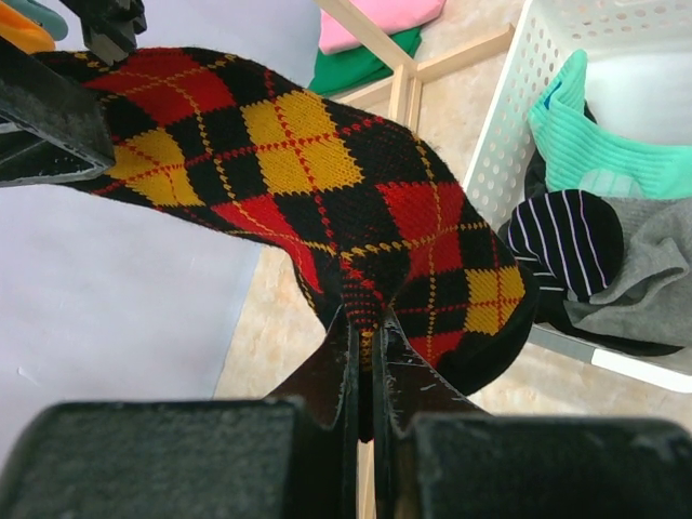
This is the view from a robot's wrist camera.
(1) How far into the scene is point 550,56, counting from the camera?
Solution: The picture puts point 550,56 at a depth of 17.0 inches.
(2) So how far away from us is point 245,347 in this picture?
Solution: The distance from the camera to point 245,347 is 28.1 inches.
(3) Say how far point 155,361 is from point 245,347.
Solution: The distance separating point 155,361 and point 245,347 is roughly 5.3 inches.
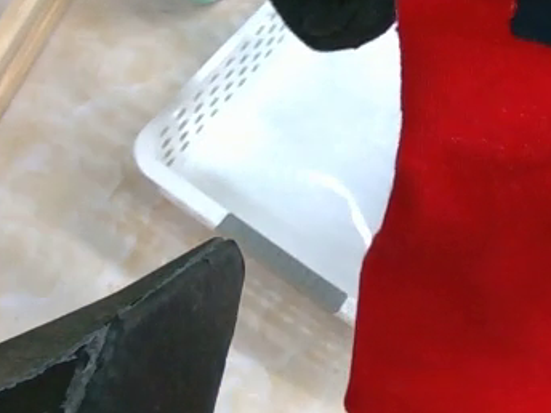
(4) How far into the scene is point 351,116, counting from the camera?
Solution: The picture puts point 351,116 at a depth of 20.0 inches.
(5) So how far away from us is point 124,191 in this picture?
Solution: The distance from the camera to point 124,191 is 18.8 inches.
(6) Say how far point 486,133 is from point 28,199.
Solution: The distance separating point 486,133 and point 28,199 is roughly 15.1 inches.
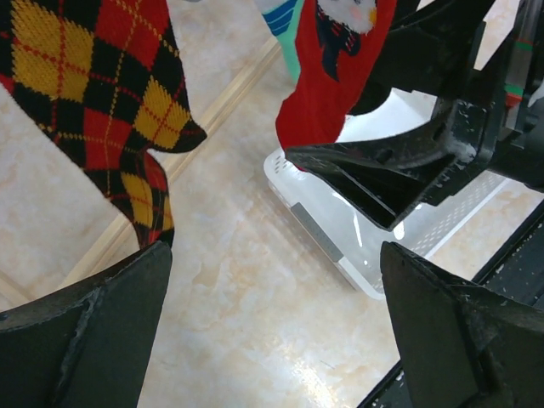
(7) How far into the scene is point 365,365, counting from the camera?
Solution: The picture puts point 365,365 at a depth of 18.1 inches.
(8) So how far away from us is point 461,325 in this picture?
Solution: The distance from the camera to point 461,325 is 3.3 inches.
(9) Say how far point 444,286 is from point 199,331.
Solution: The distance separating point 444,286 and point 199,331 is roughly 16.0 inches.
